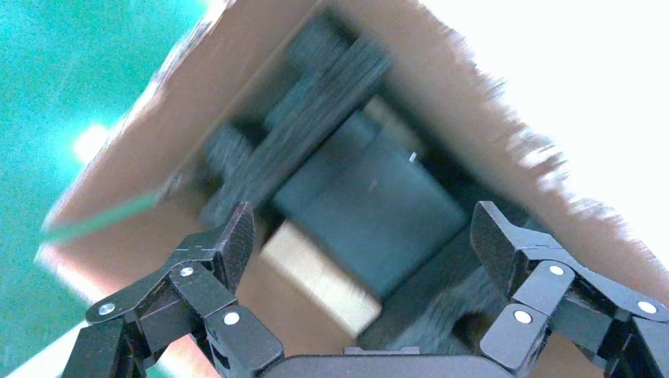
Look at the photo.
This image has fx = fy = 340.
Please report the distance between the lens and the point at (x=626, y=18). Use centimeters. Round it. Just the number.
34
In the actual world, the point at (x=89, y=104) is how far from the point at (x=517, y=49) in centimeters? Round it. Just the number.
45
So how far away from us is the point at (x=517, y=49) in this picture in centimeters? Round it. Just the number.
35
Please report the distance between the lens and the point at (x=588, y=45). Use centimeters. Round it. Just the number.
35
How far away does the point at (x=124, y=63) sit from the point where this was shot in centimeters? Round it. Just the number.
35
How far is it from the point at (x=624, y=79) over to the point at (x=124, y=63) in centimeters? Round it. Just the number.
53
